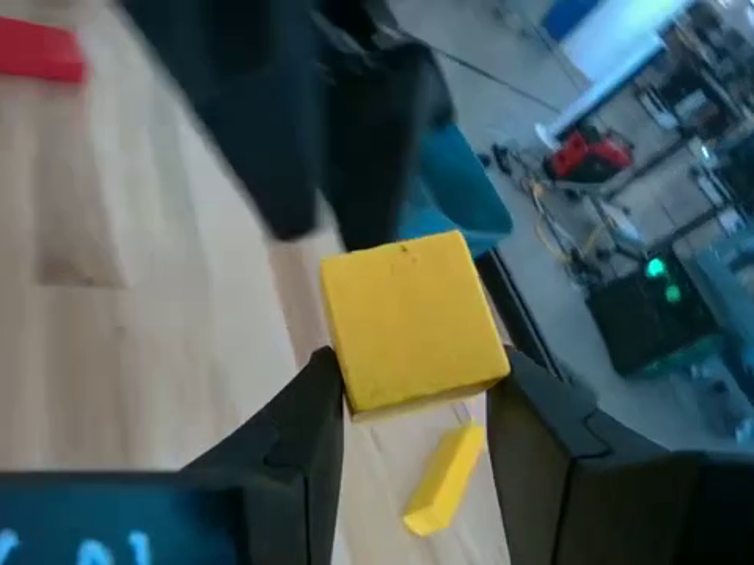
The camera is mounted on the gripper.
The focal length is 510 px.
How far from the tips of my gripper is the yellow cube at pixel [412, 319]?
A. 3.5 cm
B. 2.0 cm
B
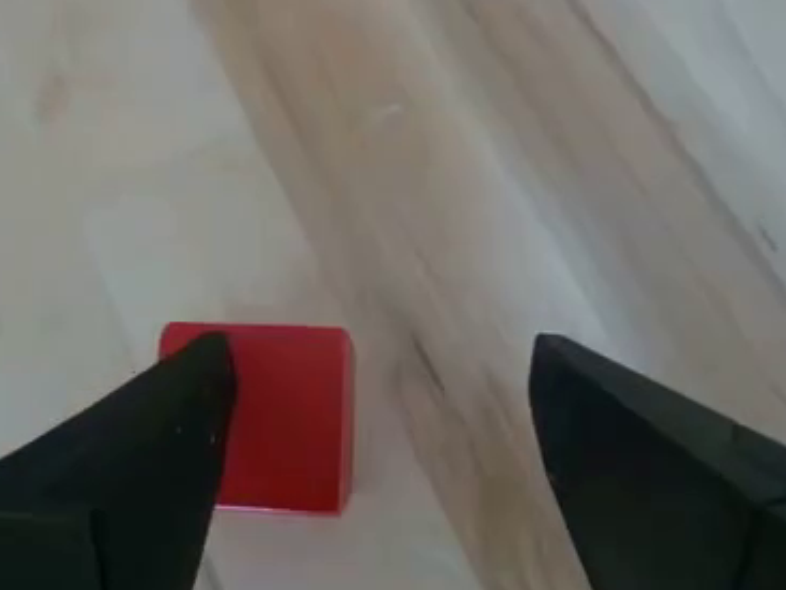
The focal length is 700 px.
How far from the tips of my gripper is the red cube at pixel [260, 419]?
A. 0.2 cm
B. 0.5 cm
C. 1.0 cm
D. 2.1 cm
D
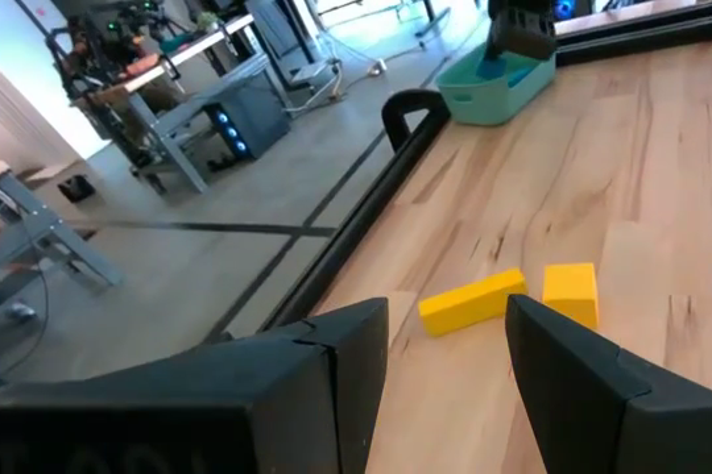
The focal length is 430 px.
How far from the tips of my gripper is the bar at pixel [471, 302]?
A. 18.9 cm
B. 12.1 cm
A
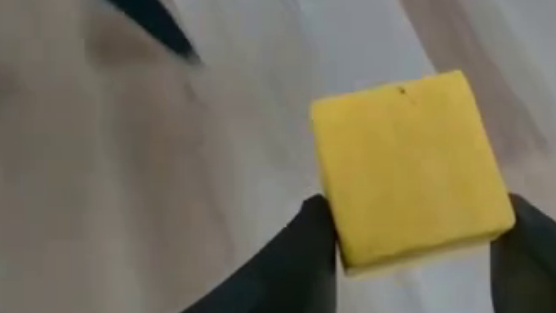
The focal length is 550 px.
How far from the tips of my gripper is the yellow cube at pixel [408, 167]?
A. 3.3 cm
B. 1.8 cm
B
